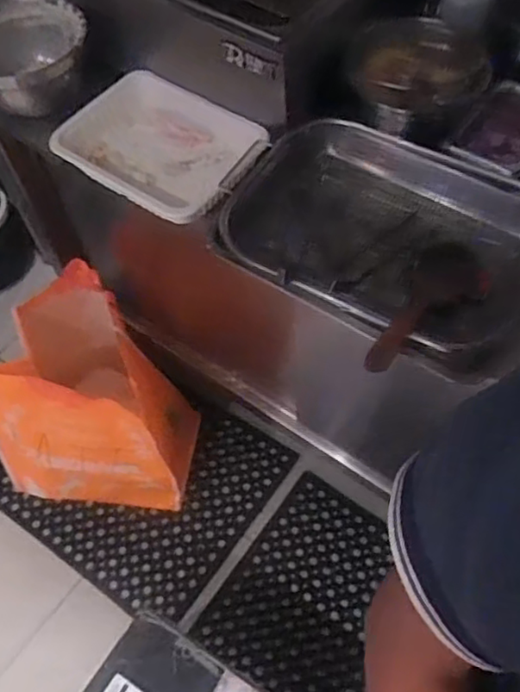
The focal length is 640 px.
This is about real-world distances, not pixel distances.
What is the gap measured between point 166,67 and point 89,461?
30.23 inches

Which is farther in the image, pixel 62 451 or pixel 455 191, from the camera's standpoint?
pixel 62 451

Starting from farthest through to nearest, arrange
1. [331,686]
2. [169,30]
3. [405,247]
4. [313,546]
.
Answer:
[313,546], [331,686], [169,30], [405,247]

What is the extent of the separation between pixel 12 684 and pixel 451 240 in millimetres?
1239

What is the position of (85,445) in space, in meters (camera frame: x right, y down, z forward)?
(-0.342, 0.196, 1.275)

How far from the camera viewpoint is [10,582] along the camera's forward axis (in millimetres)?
1447

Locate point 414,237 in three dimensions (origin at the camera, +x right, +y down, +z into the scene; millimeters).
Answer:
(196, -138, 806)

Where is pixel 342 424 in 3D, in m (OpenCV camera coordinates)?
(0.181, 0.171, 1.381)

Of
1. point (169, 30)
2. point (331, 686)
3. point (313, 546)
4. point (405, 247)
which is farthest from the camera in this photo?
point (313, 546)

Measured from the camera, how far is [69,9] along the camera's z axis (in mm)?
967

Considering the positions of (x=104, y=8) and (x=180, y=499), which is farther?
(x=180, y=499)

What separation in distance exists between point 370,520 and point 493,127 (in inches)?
34.95

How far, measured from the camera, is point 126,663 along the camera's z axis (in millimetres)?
1057

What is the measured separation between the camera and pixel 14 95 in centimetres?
92.8

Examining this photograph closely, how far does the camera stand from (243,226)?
92.7 centimetres

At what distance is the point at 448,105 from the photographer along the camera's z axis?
86.8cm

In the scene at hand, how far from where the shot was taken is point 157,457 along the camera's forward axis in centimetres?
128.0

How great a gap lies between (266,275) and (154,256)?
0.827 meters

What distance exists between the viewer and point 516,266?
778 mm

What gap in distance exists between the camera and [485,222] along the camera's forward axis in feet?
2.677

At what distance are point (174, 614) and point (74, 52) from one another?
1071 mm

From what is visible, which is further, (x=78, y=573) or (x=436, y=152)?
(x=78, y=573)

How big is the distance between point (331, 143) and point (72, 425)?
28.21 inches
